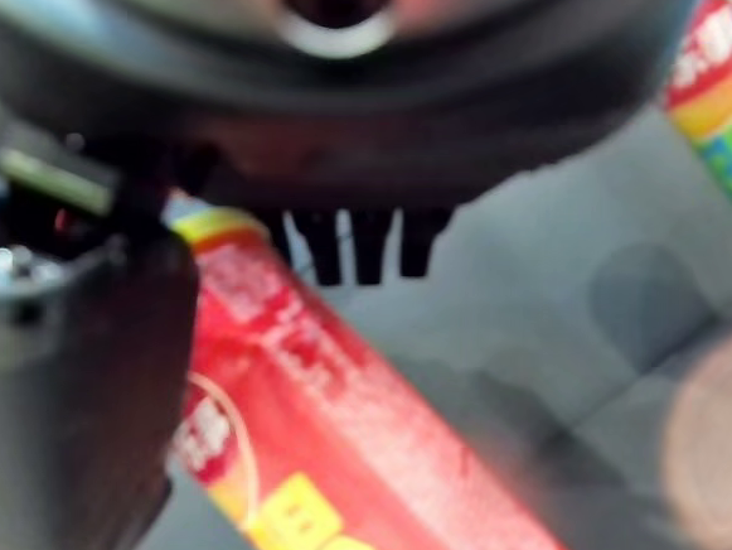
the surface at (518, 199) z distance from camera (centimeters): 28.0
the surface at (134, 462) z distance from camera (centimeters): 7.2
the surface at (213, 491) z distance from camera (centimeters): 8.9
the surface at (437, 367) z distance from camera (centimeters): 27.6
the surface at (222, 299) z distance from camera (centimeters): 9.1
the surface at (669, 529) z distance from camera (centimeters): 14.1
